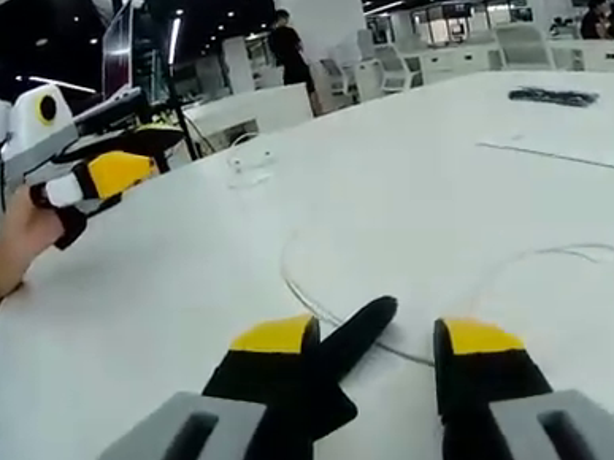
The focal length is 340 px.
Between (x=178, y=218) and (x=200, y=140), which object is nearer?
(x=178, y=218)

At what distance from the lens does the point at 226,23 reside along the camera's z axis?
15.943 ft

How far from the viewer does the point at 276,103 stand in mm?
2072

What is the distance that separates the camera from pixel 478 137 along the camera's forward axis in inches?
12.73

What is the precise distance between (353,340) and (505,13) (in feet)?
19.477

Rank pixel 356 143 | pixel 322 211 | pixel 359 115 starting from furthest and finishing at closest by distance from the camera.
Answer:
pixel 359 115
pixel 356 143
pixel 322 211

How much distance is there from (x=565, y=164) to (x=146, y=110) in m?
1.014

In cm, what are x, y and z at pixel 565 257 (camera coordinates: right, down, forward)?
(12.8, 2.0, 13.2)

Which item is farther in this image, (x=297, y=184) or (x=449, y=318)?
(x=297, y=184)

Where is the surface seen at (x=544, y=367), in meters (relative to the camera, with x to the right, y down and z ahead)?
(0.082, 0.055, 0.092)

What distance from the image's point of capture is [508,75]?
68.3cm

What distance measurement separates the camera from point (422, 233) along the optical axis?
198mm

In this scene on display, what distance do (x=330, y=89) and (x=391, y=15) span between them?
172.1cm

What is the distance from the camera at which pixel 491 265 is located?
0.497ft

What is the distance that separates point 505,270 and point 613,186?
0.124 metres

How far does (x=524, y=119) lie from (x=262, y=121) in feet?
6.365

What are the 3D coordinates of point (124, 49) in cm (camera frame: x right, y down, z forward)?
(-50.2, -42.6, 68.3)

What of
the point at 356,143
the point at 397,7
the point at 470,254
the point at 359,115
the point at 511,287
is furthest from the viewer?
the point at 397,7

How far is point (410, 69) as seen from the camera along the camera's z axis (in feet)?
9.384

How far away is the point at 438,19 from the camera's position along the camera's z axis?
419.9cm

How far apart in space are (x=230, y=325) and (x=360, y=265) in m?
0.081

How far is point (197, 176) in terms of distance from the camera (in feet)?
1.637

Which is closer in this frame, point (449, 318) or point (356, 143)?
point (449, 318)
